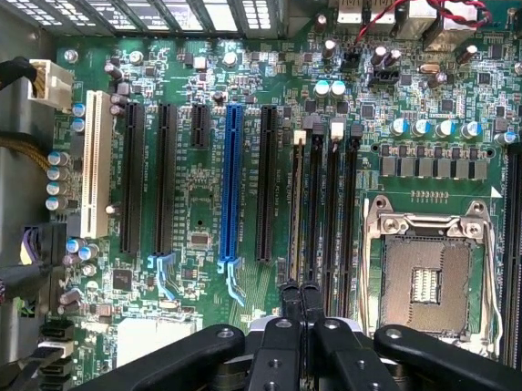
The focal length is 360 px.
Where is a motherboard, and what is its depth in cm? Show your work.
Position in the image: (233, 168)
Edge pixels: (49, 206), (508, 178)
Size in the image = sqrt((508 - 49)^2 + (206 - 178)^2) = 460 px
Actual size: about 27.3 cm
Depth = focal length * actual size / size in the image = 360 * 27.3 / 460 = 21.4 cm
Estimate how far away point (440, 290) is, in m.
0.208
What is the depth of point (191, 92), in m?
0.219
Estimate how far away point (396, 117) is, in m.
0.212
